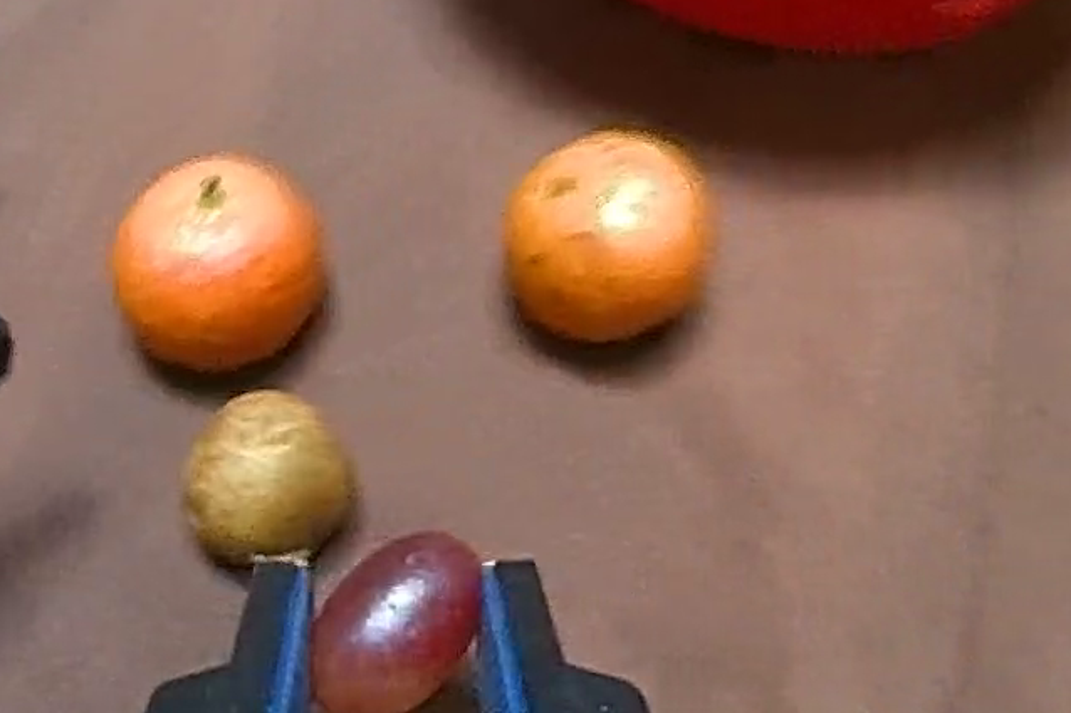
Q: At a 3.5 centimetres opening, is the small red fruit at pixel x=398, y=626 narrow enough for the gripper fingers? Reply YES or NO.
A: YES
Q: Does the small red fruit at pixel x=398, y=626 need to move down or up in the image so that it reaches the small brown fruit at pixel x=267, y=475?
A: up
